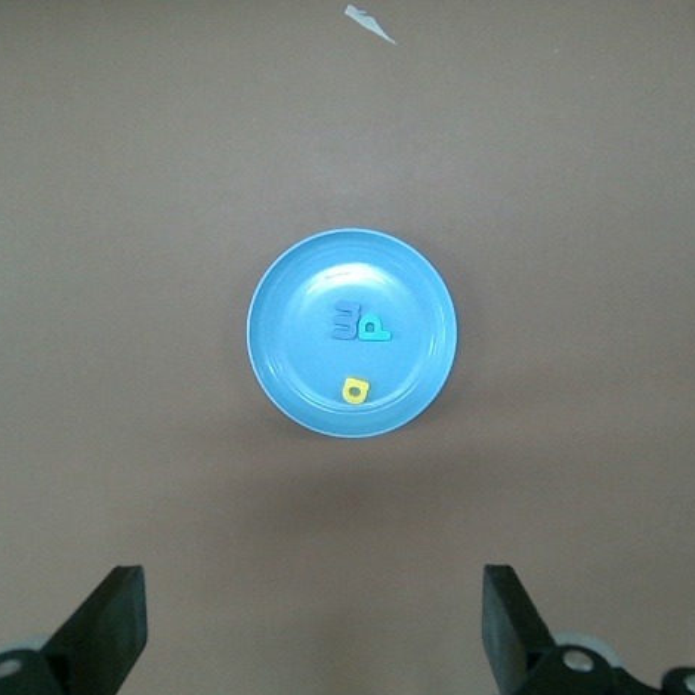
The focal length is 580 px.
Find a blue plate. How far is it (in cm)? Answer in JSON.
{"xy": [352, 317], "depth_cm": 55.3}
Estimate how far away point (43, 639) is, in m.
0.607
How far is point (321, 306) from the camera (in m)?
0.554
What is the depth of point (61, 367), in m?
0.569
